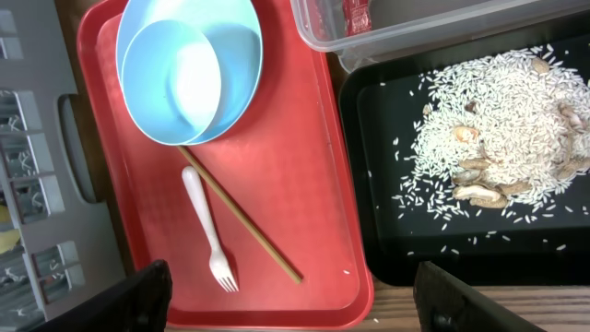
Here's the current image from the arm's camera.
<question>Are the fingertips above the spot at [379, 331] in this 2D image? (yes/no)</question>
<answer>yes</answer>
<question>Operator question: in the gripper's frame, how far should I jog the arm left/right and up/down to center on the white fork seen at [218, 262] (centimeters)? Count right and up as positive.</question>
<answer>-8.8, -17.7</answer>
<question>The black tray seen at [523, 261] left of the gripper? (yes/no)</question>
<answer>no</answer>
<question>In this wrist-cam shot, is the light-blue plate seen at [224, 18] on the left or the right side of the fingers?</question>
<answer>left</answer>
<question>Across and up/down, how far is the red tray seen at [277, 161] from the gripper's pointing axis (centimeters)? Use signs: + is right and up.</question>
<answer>-1.6, -5.7</answer>
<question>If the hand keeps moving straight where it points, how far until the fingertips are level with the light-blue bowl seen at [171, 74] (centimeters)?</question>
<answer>27.9</answer>
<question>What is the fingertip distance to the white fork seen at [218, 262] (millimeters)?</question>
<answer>280</answer>
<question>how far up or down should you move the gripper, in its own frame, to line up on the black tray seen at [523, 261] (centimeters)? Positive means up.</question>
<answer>-10.5</answer>
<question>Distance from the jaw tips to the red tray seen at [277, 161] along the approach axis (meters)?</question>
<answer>0.218</answer>
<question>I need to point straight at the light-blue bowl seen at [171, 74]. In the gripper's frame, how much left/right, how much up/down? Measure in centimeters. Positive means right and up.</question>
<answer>-14.0, 2.5</answer>
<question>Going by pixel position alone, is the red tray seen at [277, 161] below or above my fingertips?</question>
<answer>above</answer>
